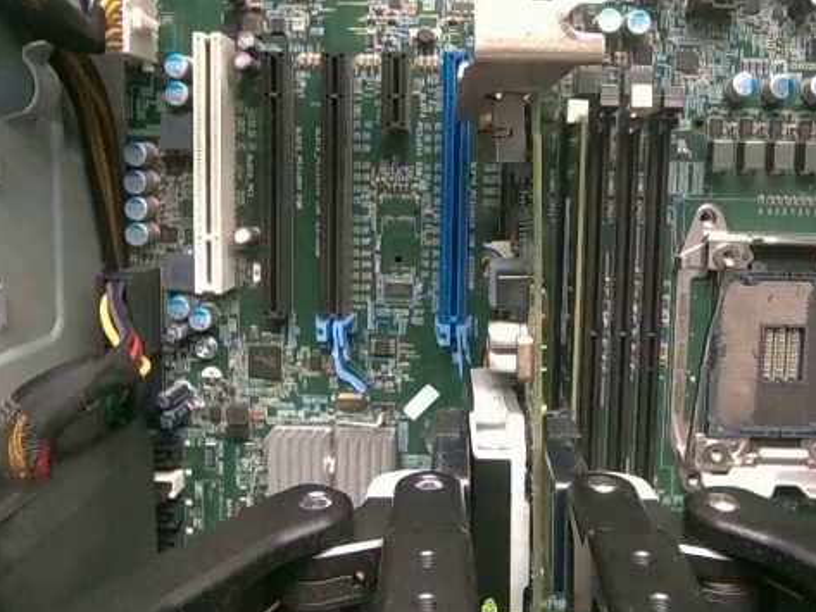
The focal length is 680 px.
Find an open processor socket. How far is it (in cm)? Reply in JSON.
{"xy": [784, 345], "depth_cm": 23.7}
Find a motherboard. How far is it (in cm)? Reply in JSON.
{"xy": [380, 254], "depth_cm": 23.7}
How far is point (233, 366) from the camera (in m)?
0.241
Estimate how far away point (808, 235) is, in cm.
23.5
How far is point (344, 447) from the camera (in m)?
0.237
